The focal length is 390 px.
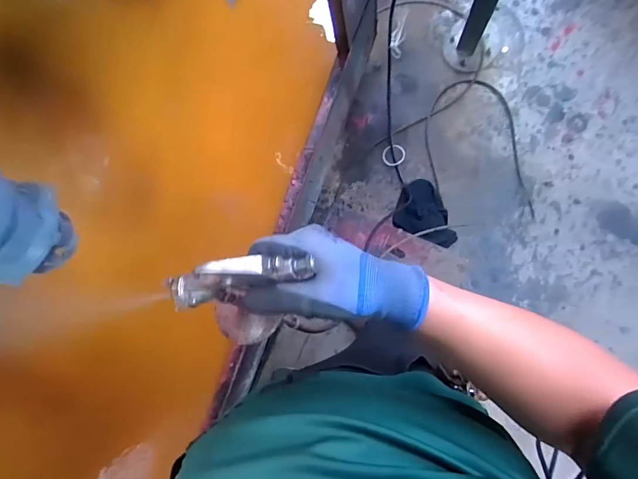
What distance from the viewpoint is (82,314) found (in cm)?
113.0

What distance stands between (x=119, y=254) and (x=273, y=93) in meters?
0.667

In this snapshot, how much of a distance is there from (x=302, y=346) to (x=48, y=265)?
1035 mm

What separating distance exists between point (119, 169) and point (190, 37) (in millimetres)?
442

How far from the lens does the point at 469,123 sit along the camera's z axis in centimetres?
145.1

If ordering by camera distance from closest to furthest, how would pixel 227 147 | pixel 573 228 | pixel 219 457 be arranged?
1. pixel 219 457
2. pixel 227 147
3. pixel 573 228

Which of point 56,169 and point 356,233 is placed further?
point 356,233

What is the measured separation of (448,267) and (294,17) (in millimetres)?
915

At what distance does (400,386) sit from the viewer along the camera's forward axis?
443mm

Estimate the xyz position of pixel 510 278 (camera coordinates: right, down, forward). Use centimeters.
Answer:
(69.0, 14.1, 142.2)

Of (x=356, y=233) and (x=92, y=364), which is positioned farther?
(x=356, y=233)

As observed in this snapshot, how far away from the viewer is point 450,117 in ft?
4.770

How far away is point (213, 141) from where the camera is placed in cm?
121.8

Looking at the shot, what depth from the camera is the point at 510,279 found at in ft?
4.667

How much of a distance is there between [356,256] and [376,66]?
1307 mm

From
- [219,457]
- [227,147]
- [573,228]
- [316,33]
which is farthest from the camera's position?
[573,228]

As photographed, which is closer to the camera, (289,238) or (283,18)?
(289,238)

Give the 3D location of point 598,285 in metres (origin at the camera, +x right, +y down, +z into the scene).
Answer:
(0.975, 0.161, 1.377)

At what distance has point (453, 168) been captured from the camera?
1484mm

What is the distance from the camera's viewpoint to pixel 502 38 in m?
1.461

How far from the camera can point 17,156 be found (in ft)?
3.717

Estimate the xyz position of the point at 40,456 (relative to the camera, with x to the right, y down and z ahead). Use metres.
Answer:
(-0.785, 0.612, 1.111)

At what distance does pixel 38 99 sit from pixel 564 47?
5.757 ft
